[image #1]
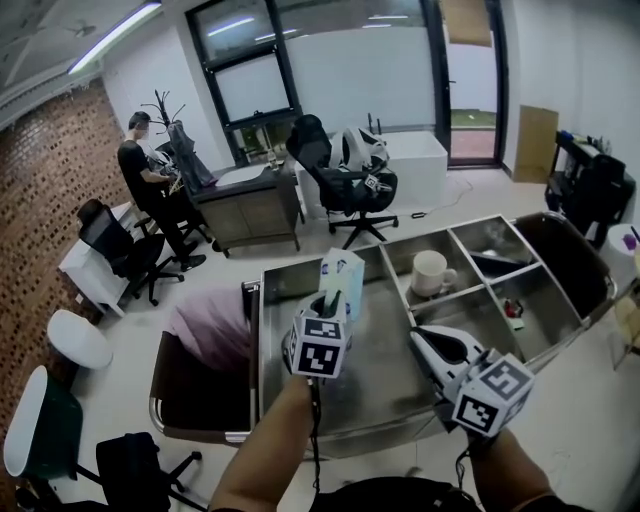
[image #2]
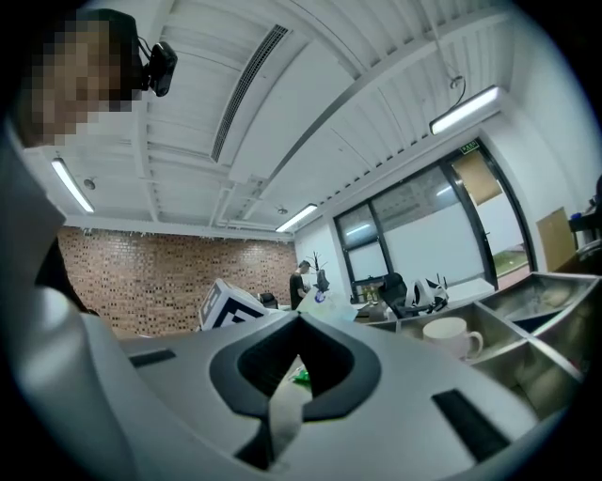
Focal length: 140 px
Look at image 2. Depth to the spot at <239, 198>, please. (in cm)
278 cm
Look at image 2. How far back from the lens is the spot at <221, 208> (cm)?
273 cm
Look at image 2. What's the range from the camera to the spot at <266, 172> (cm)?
172 cm
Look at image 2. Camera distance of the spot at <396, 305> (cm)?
138 cm
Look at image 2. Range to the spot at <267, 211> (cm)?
351 cm
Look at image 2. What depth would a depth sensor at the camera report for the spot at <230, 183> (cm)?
228 cm
